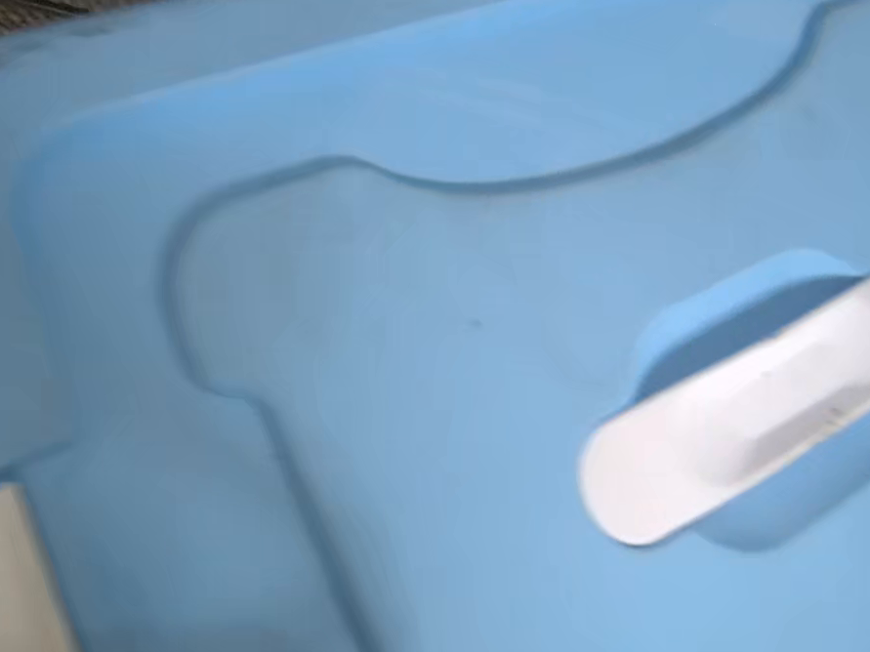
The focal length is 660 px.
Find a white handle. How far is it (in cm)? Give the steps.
Location: (681, 453)
Edge pixels: (731, 357), (789, 461)
Size in pixels = sqrt((789 - 731)^2 + (461 - 357)^2) = 119 px
Actual size: about 2.5 cm
Distance = focal length * actual size / size in pixels = 660 * 2.5 / 119 = 13.9 cm
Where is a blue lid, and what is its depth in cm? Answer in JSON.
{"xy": [283, 249], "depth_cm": 12.5}
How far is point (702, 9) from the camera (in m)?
0.168
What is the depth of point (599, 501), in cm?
13.3
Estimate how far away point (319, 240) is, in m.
0.127
